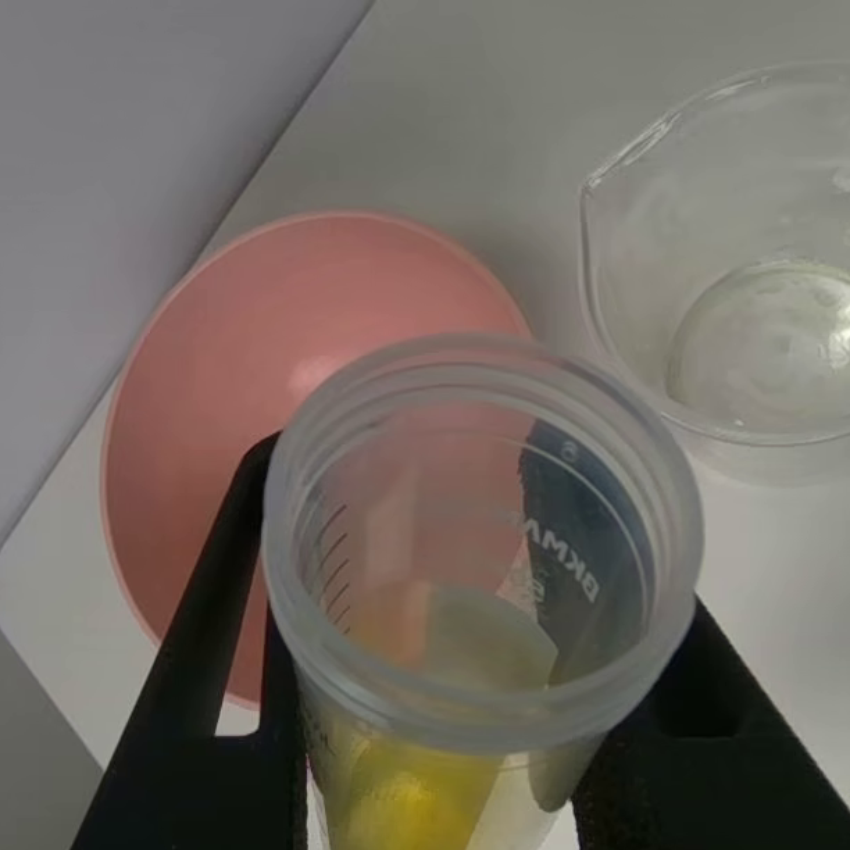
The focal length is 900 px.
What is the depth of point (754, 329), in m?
0.28
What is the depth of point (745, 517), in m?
0.28
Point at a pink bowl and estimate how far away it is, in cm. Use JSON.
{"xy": [334, 282], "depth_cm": 29.3}
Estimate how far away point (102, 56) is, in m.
0.29
